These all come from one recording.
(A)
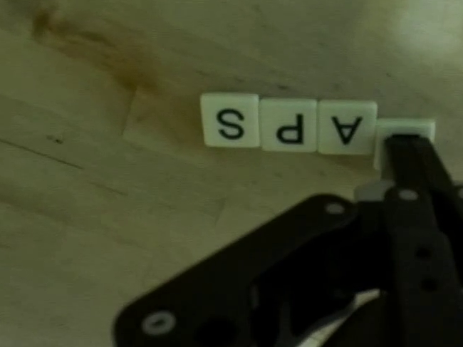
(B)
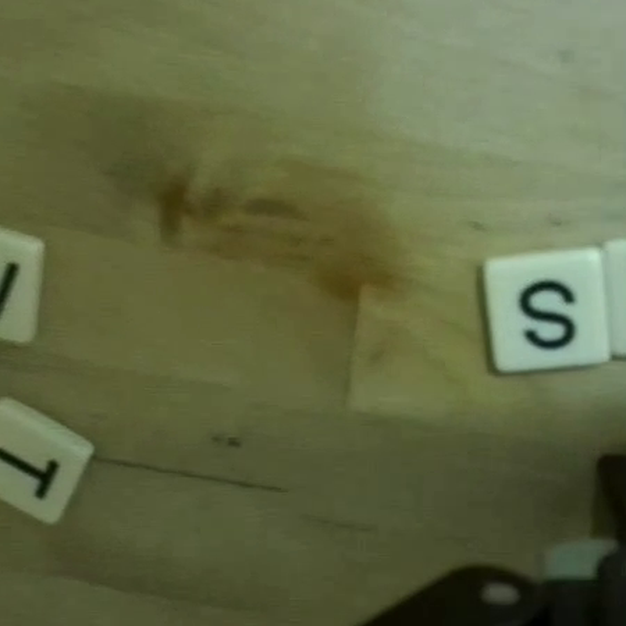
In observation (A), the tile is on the right.
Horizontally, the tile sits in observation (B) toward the right.
